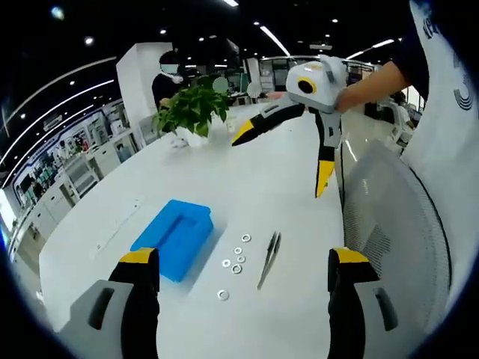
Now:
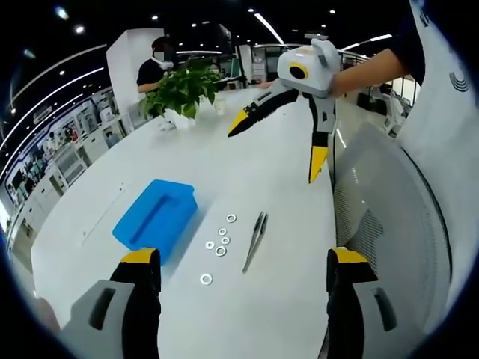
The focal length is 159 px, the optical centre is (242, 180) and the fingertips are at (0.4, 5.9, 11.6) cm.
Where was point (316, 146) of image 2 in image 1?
[322, 161]
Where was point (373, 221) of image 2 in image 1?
[380, 237]
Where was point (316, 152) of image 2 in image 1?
[323, 167]
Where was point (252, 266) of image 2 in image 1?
[266, 283]
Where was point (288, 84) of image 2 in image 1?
[295, 98]
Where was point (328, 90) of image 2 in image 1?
[335, 106]
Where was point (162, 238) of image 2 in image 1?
[179, 256]
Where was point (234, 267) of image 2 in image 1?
[249, 284]
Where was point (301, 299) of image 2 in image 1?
[312, 312]
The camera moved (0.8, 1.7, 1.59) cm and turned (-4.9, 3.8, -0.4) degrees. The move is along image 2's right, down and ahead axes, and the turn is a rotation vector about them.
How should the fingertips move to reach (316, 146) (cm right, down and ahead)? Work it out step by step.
Same point in image 1: (322, 161)
Lens distortion: too large to triangulate
Depth ≈ 19.9 cm
Right of the camera ≈ 10.1 cm
Down from the camera ≈ -4.7 cm
From the fingertips = (right, down, depth) − fingertips = (10.1, -4.7, 19.9) − (0.4, 5.9, 11.6) = (9.7, -10.6, 8.3) cm
If I closed now, would that point be between the fingertips? no
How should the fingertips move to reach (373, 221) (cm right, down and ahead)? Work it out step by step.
Same point in image 1: (380, 237)
Lens distortion: too large to triangulate
Depth ≈ 20.4 cm
Right of the camera ≈ 23.2 cm
Down from the camera ≈ 7.3 cm
From the fingertips = (right, down, depth) − fingertips = (23.2, 7.3, 20.4) − (0.4, 5.9, 11.6) = (22.8, 1.4, 8.8) cm
If I closed now, would that point be between the fingertips? no
